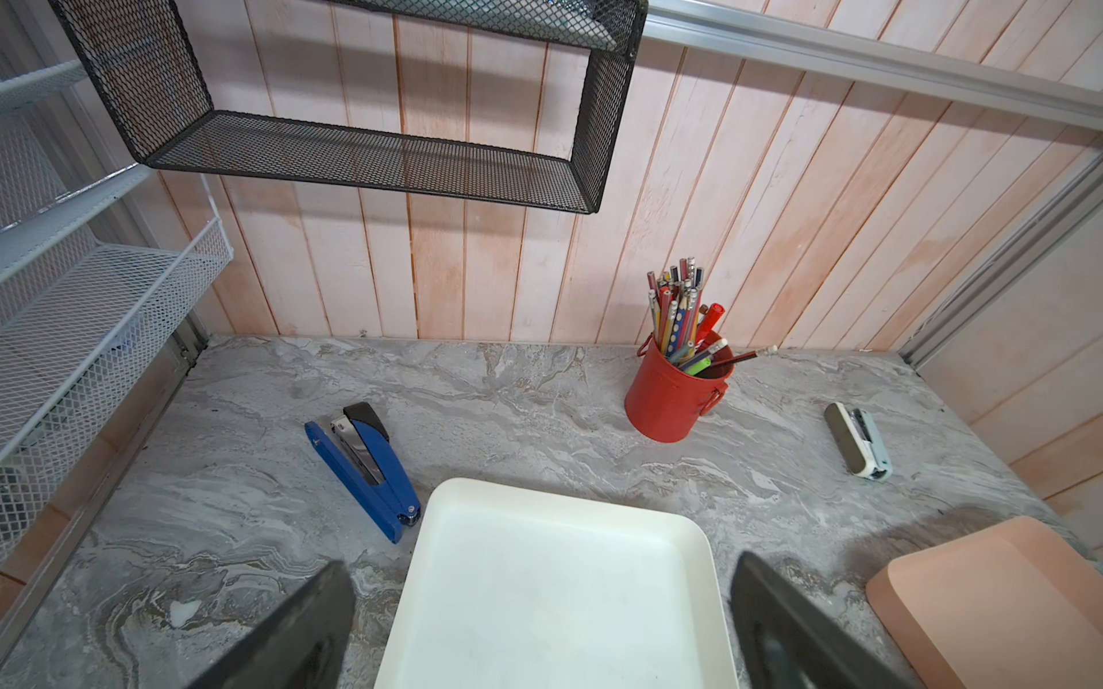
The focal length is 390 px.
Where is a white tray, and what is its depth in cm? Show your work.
Pixel: (557, 592)
Edge pixels: (405, 583), (717, 583)
Size in the image = 717 - 405 = 312 px
True size ≈ 27.1 cm
Distance from the camera = focal length × true size / size in the image = 390 × 27.1 / 312 = 33.9 cm
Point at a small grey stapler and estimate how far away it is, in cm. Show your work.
Pixel: (852, 424)
Edge pixels: (840, 449), (878, 432)
Size in the image = √((878 - 840)² + (449 - 432)²) = 42 px
True size ≈ 5.2 cm
Distance from the camera = focal length × true size / size in the image = 390 × 5.2 / 42 = 48.3 cm
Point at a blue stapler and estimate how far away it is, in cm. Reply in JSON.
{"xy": [365, 465], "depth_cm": 38.2}
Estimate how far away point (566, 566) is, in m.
0.364
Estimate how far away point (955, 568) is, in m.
0.425
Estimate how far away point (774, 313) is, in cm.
62.6
